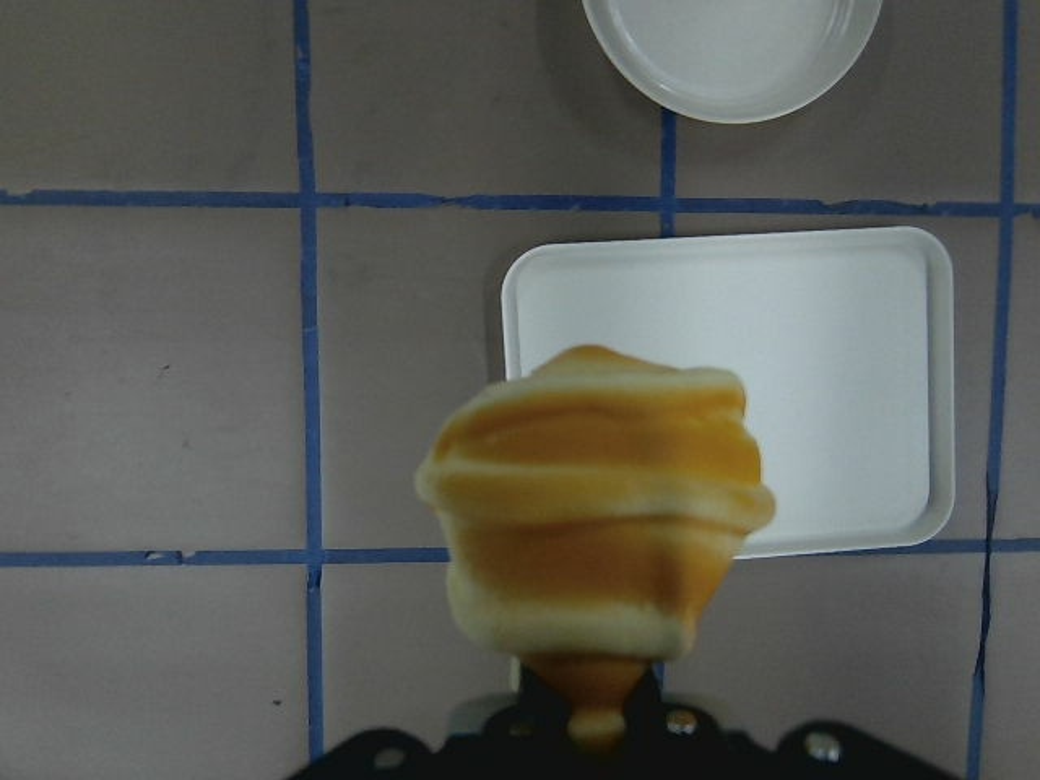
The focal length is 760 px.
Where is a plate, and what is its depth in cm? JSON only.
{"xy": [720, 60], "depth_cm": 48.3}
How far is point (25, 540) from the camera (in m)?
0.49
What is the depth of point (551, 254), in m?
0.49
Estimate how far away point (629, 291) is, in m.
0.50
